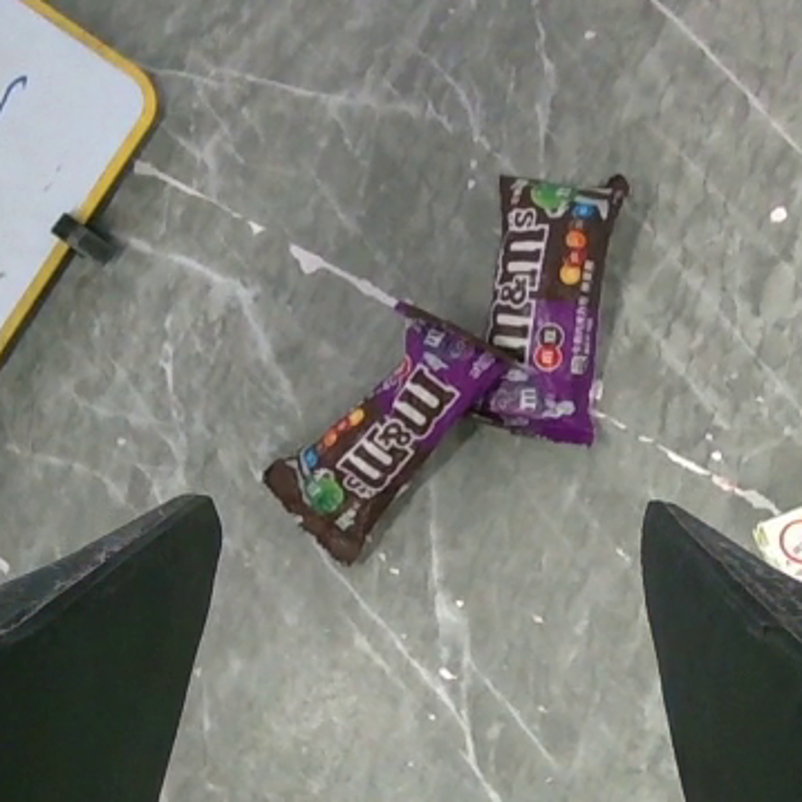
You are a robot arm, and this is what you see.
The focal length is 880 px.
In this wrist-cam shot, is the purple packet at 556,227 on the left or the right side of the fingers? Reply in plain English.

Relative to my fingers, the purple packet at 556,227 is on my right.

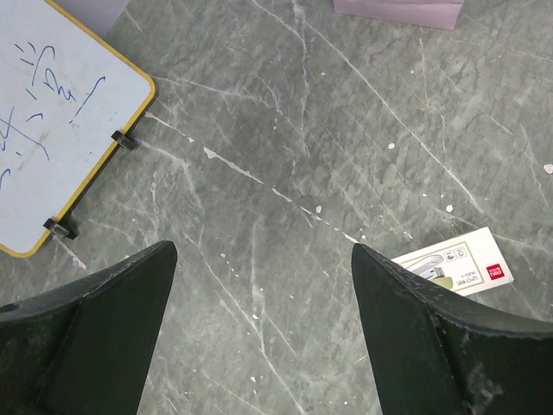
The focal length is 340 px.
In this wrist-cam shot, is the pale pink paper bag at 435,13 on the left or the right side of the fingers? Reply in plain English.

Relative to my fingers, the pale pink paper bag at 435,13 is on my right.

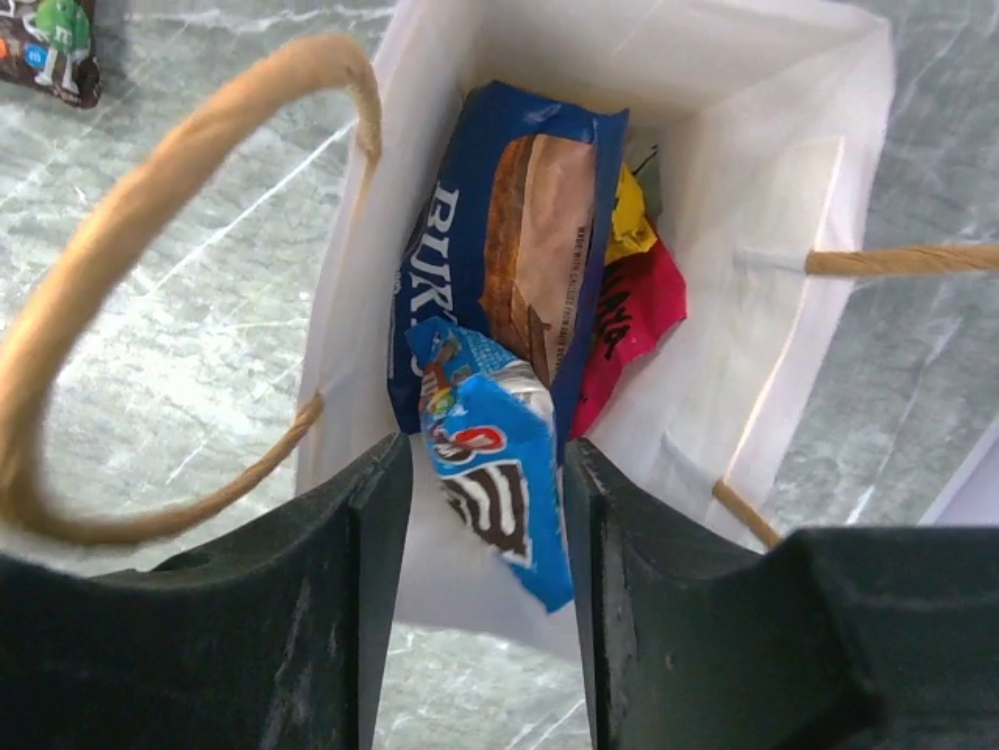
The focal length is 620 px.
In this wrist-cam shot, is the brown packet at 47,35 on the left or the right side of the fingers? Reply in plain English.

Relative to my fingers, the brown packet at 47,35 is on my left.

